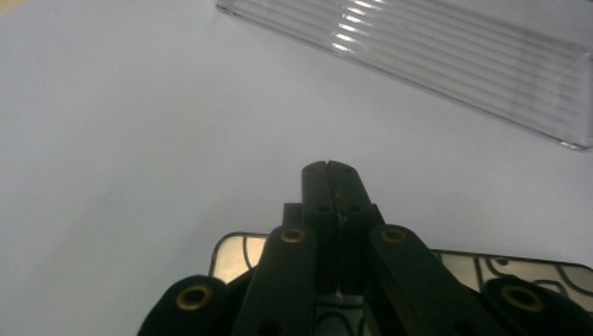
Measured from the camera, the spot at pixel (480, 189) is 16 cm away.
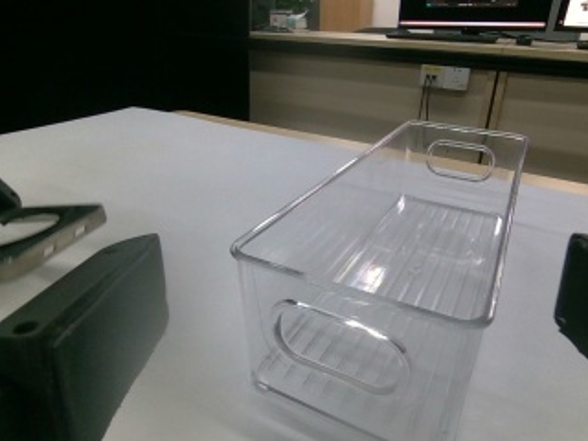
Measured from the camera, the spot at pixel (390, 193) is 34 cm away.
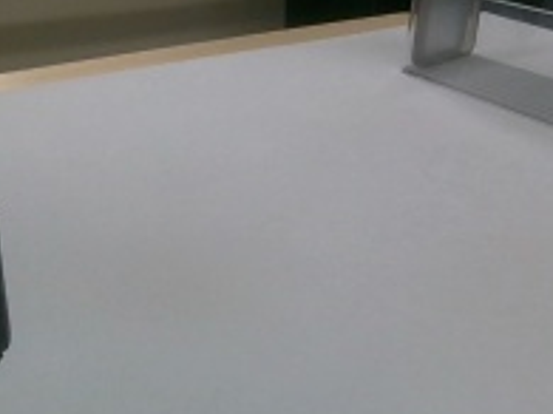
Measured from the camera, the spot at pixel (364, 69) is 51 cm away.
